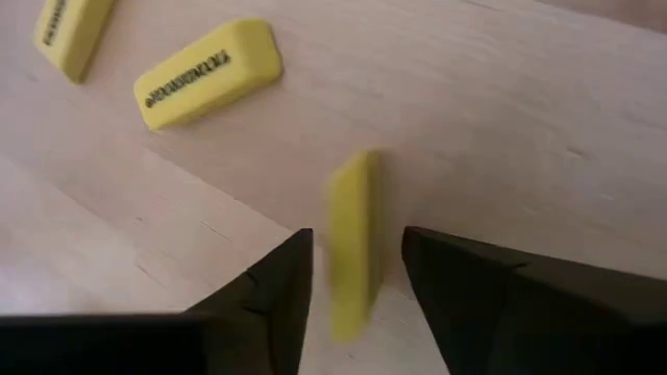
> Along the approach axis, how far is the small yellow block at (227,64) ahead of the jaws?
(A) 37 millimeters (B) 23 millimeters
B
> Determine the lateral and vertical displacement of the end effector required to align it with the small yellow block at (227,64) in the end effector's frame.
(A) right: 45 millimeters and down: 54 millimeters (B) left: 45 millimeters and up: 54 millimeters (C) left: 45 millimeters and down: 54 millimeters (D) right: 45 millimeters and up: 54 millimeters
B
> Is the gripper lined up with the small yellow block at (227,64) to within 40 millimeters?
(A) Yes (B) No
B
